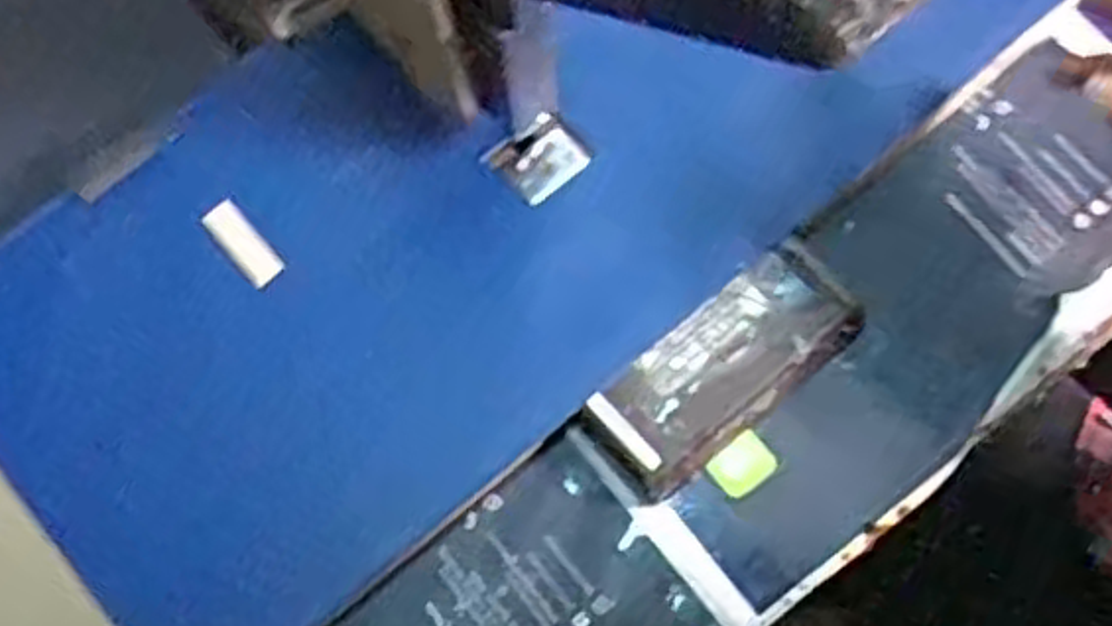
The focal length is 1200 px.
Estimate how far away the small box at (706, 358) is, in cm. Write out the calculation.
Edge pixels: (615, 457), (829, 280)
True size ≈ 11.1 cm
Size in the image = sqrt((829 - 615)^2 + (457 - 280)^2) = 278 px
Distance = focal length * true size / size in the image = 1200 * 11.1 / 278 = 47.9 cm
